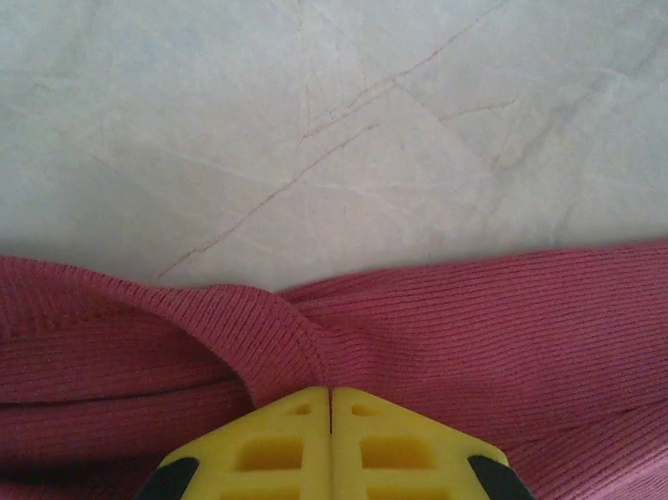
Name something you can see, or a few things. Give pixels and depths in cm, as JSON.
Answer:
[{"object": "red cloth", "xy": [499, 335], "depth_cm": 12.2}]

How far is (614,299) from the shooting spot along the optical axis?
14.0 centimetres

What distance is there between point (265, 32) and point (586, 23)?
0.104 meters

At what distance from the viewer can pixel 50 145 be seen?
0.083 m

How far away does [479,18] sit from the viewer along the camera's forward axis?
0.118m

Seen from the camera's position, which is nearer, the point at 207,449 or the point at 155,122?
the point at 207,449

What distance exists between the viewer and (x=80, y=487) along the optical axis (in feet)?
0.281

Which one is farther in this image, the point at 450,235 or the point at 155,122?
the point at 450,235

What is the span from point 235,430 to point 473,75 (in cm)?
10.8

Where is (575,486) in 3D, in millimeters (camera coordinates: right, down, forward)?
(67, 66, 119)

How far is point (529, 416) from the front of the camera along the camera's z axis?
0.418 feet

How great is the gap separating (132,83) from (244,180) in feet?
0.099

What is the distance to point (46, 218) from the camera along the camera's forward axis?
0.084 m

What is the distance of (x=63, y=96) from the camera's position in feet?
0.272

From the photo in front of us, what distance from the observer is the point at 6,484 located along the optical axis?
0.080 metres

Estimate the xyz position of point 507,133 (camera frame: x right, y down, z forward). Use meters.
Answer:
(0.051, -0.034, 0.127)

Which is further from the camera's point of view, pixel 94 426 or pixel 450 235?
pixel 450 235

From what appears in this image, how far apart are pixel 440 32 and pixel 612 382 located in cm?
12.0
